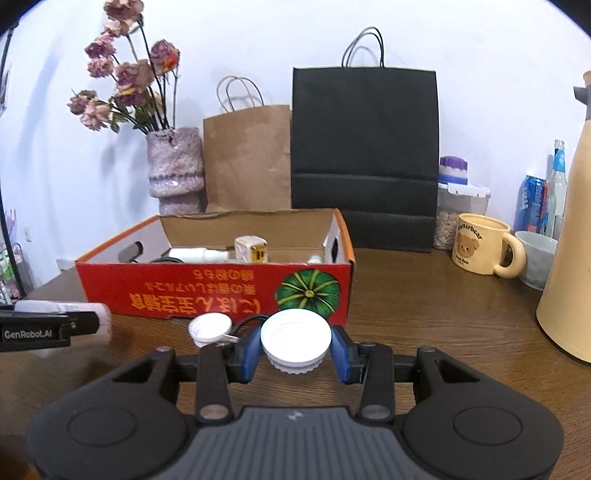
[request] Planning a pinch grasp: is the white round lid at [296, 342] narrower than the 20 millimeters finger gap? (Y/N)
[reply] N
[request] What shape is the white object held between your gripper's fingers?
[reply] Round, like a disc
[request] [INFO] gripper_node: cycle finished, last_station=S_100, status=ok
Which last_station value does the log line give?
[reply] The log line gives the last station as S_100.
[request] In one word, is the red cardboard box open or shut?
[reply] Open
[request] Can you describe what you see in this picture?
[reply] Your gripper holds a white cap over a brown wooden table with a red cardboard box, paper bags, a vase of flowers and a yellow mug against a white wall.
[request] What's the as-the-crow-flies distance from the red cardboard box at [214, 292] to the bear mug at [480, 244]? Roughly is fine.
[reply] Somewhere around 370 millimeters.
